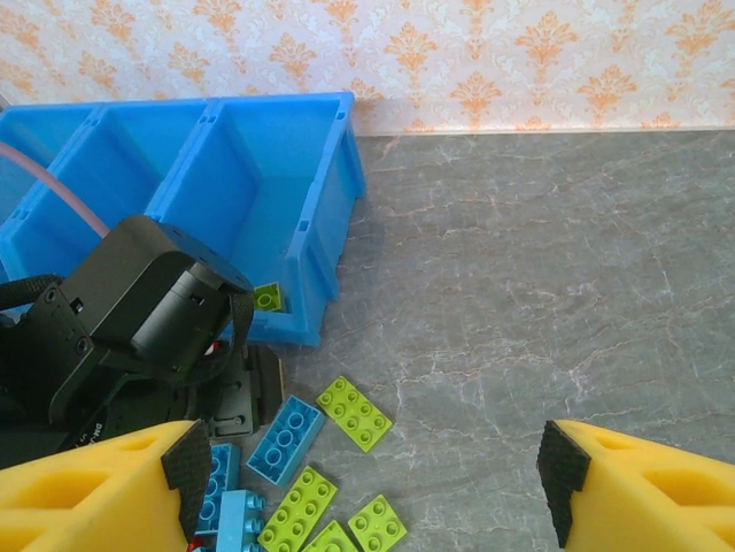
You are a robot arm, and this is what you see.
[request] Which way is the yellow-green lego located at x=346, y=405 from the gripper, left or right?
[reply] left
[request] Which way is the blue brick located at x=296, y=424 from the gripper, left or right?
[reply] left
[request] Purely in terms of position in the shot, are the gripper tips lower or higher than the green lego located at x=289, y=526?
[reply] higher
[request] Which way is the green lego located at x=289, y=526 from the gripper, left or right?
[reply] left
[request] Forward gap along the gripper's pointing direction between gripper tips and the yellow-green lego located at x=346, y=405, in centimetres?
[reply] 22.6
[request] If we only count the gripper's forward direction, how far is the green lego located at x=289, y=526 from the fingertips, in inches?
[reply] 6.0
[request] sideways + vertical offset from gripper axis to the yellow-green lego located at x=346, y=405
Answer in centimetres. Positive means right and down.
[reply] -2.3, 19.7
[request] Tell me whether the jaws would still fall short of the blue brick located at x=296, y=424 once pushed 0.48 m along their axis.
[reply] no
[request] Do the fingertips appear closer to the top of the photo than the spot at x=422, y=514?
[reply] yes
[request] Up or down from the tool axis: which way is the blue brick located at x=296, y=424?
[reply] down
